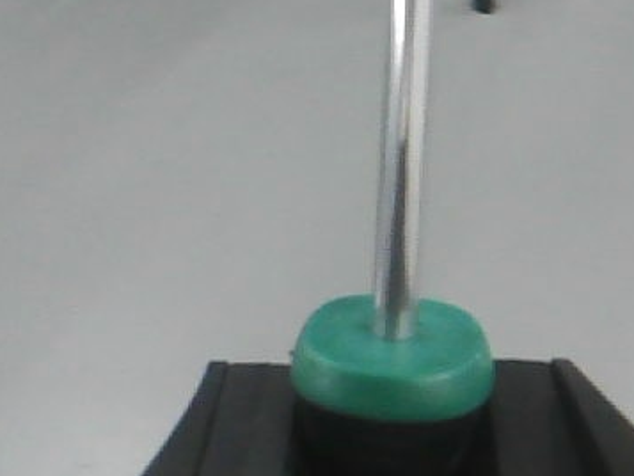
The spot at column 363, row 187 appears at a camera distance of 1.62 metres.
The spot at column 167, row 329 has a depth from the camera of 1.48 metres.
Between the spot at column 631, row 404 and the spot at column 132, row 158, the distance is 1.00 metres.
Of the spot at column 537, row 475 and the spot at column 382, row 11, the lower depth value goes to the spot at column 537, row 475.
